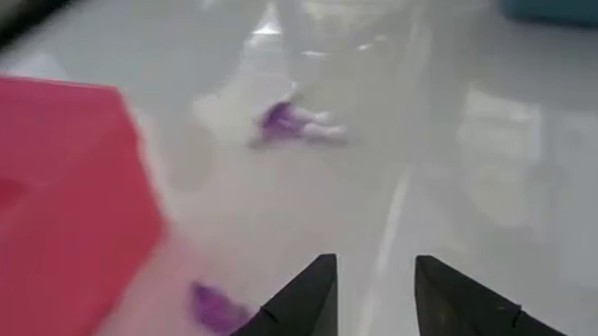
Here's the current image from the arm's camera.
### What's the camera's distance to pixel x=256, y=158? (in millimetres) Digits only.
241

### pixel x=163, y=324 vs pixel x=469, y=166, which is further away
pixel x=469, y=166

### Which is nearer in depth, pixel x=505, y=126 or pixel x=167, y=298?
pixel x=167, y=298

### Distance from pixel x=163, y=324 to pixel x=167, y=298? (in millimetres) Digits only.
12

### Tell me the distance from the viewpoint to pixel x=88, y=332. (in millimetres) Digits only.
175

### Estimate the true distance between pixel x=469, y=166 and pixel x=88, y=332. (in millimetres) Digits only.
186

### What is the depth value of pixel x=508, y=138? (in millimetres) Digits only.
221

